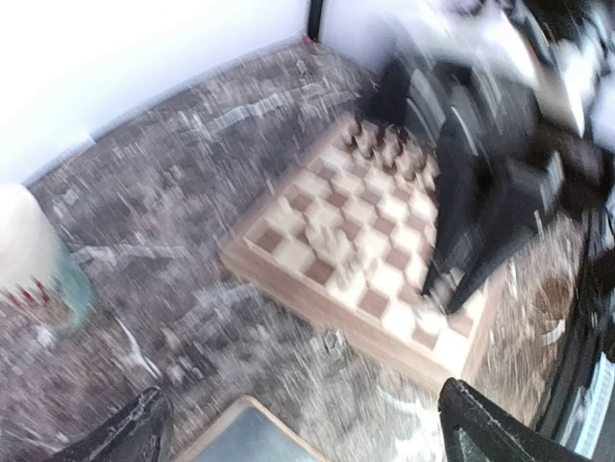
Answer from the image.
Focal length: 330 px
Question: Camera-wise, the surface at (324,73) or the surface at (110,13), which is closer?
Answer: The surface at (110,13)

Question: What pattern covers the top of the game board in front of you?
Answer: Checkered

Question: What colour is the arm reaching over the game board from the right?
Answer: The arm reaching over the board is black.

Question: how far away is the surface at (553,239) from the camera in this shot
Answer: 40.7 centimeters

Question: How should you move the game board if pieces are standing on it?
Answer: Keep it level and move slowly.

